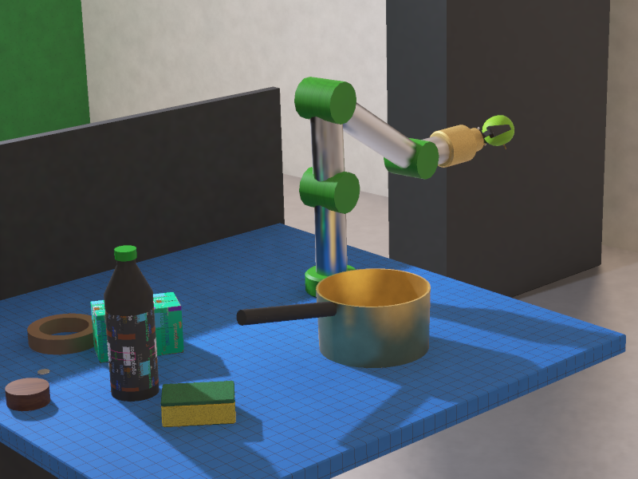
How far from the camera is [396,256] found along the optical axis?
414.7cm

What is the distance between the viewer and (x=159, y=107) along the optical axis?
19.661ft

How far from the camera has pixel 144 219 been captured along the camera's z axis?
8.517 feet

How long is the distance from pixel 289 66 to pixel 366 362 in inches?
134.38

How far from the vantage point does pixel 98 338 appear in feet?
7.057

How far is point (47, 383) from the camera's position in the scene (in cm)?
203.6

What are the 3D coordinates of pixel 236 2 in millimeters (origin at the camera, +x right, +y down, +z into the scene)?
(-313, -895, 5534)

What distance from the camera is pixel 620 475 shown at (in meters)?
3.153

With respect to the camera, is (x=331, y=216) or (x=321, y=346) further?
(x=331, y=216)

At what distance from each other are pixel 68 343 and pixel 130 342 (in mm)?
228

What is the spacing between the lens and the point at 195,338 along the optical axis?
2.250 m

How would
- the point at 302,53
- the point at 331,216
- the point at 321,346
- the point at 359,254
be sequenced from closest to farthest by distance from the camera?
the point at 321,346 < the point at 331,216 < the point at 359,254 < the point at 302,53

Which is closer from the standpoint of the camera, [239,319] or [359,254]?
[239,319]

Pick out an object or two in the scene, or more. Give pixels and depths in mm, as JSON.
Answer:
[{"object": "sponge", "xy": [198, 404], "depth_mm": 1936}, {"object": "pot", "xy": [360, 325], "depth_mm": 2100}]

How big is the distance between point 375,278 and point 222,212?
54.3 centimetres

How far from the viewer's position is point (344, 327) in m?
2.112

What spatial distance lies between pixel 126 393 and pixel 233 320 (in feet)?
1.086

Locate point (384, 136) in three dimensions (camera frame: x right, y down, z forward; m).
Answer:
(0.111, -0.175, 2.472)
